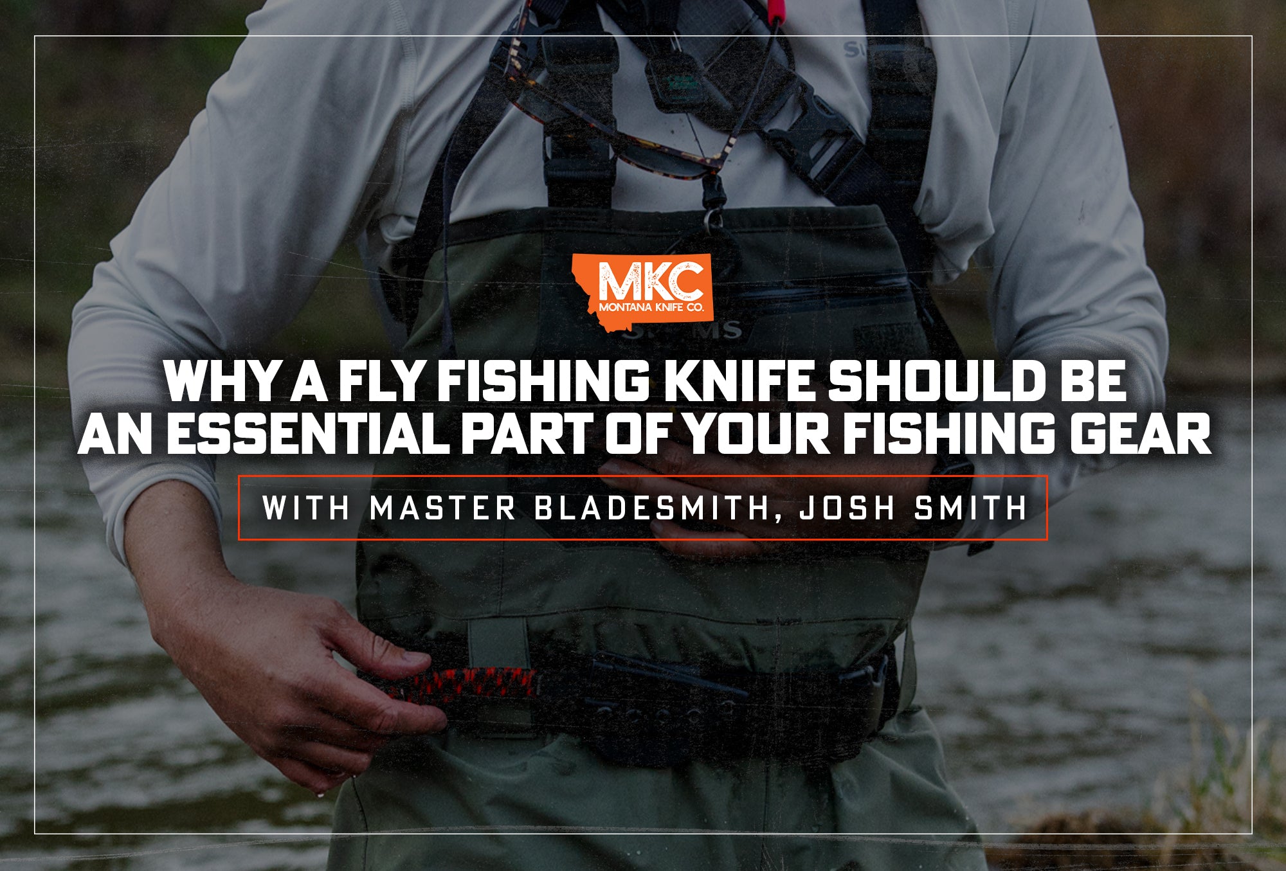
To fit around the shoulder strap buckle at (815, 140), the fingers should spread 0.050 metres.
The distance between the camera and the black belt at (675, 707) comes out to 0.918 metres.
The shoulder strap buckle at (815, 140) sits 0.918 metres from the camera.
